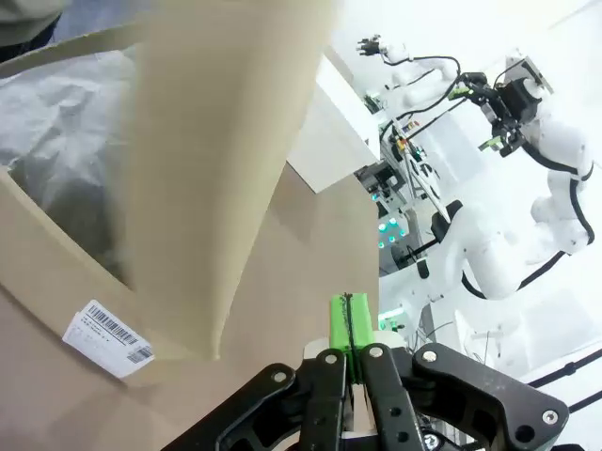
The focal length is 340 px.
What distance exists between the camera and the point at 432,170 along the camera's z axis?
2737 mm

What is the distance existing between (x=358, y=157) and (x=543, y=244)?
59.2 centimetres

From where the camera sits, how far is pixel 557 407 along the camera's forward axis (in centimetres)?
6.6

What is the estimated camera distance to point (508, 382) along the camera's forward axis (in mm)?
81

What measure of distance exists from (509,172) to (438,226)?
0.854 meters

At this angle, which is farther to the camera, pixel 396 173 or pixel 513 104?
pixel 396 173

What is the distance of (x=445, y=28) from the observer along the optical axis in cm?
227.5

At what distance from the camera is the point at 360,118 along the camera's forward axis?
0.741 metres

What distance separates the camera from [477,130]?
2432mm

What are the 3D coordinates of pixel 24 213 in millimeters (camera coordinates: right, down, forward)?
(-135, -14, 122)

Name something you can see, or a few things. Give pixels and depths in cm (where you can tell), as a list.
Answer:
- barcode label (109, 334): 17.1 cm
- raised lid (226, 141)

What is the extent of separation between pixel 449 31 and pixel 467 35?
0.534 feet

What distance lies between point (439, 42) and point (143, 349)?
3.035 m

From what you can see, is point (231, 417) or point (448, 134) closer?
point (231, 417)

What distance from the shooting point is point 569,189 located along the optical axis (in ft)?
2.115

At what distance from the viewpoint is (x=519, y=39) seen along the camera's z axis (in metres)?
2.079

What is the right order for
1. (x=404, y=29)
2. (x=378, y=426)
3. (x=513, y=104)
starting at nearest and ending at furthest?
(x=378, y=426)
(x=513, y=104)
(x=404, y=29)

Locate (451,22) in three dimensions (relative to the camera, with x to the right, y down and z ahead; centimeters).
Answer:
(117.8, -181.8, 222.4)
